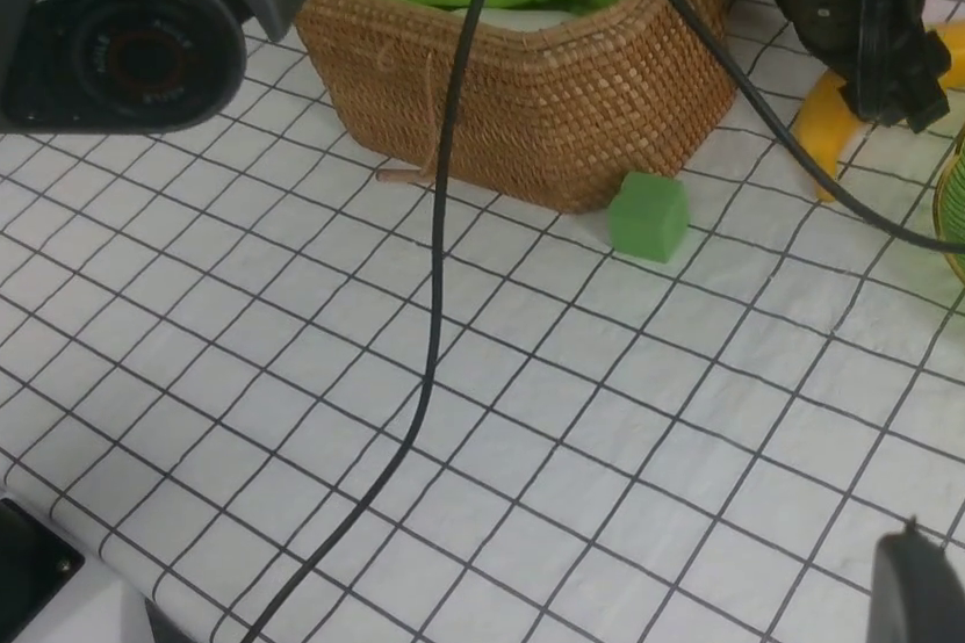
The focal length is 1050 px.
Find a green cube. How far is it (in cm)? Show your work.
Position in the image: (645, 217)
Edge pixels: (638, 258), (657, 175)
Span in the image = √((657 − 638)² + (258 − 175)²) = 85 px
Physical span ≈ 4.9 cm
Distance from the camera = focal length × physical span ÷ span in the image = 1050 × 4.9 ÷ 85 = 60.5 cm
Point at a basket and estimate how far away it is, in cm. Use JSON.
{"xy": [598, 95], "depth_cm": 57.5}
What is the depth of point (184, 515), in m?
0.580
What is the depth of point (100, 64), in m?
0.351
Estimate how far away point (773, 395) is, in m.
0.544
